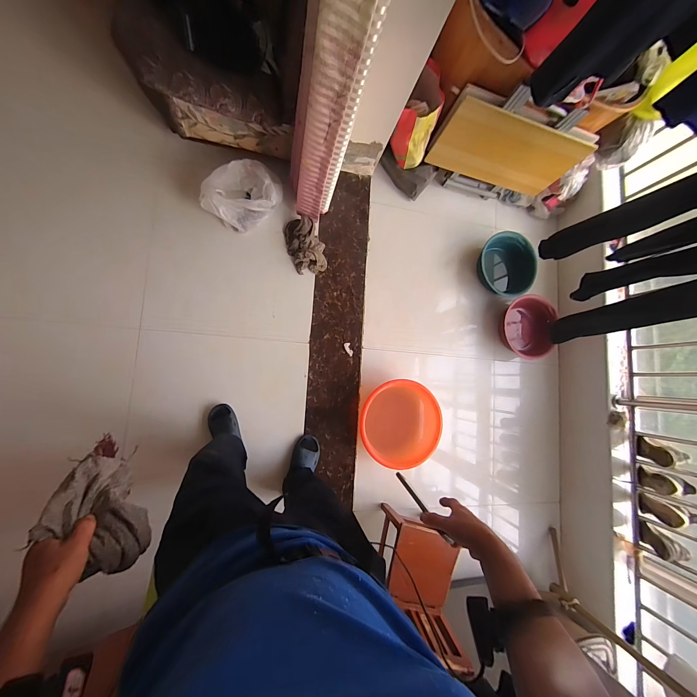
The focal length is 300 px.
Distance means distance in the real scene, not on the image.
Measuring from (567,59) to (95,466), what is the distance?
1295mm

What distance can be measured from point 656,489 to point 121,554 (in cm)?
203.0

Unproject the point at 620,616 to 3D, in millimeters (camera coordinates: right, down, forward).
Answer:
(1412, 1390, 1550)

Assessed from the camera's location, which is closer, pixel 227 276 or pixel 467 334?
pixel 227 276

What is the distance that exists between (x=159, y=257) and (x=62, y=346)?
674mm

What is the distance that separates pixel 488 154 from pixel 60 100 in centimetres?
210.1

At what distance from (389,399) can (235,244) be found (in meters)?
1.027

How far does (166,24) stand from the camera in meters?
1.033

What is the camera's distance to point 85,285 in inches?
57.34

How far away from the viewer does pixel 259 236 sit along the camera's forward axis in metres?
1.443

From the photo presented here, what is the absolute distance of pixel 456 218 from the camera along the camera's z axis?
1889 millimetres

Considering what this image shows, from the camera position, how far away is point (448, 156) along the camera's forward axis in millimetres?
1576

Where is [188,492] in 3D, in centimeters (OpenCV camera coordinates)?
(-37.4, 33.5, 69.6)

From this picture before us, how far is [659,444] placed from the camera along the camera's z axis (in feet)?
4.623

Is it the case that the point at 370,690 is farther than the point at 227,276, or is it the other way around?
the point at 227,276

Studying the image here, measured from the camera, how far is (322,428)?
4.739ft

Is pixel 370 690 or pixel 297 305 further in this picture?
pixel 297 305

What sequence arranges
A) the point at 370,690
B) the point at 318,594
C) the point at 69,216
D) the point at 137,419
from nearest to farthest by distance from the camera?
the point at 370,690, the point at 318,594, the point at 137,419, the point at 69,216

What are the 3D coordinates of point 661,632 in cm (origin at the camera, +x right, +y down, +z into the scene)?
(147.1, 133.5, 140.3)

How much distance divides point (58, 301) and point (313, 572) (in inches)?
69.59

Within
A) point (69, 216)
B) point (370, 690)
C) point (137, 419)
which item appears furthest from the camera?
point (69, 216)

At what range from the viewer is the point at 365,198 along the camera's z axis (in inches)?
63.38

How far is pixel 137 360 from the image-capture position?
4.215 feet
